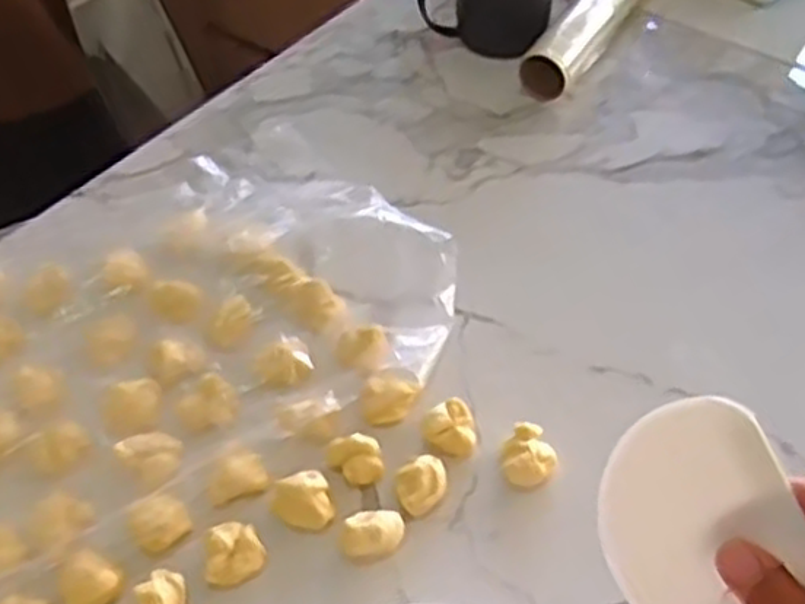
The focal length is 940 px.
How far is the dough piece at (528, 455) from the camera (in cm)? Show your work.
Endpoints: (527, 421), (527, 489)
Physical size ~ 3.9 cm
Size in the image = 489 - 421 = 68 px
Distance = focal length * physical size / size in the image = 940 * 3.9 / 68 = 53.9 cm
